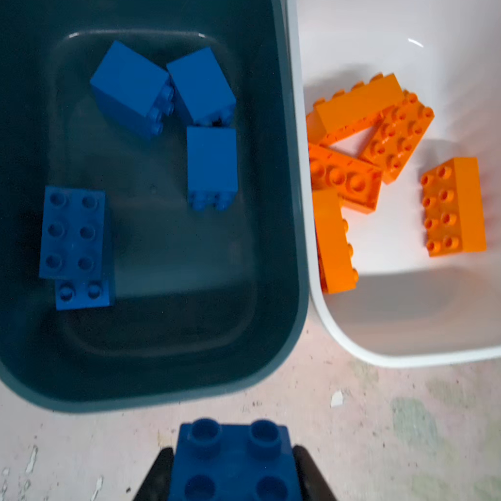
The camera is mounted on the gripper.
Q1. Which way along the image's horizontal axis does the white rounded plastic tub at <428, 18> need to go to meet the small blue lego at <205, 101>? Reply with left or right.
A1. left

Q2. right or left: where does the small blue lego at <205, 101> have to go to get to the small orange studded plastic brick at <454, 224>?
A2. right

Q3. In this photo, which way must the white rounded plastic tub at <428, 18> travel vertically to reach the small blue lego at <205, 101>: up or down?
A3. down

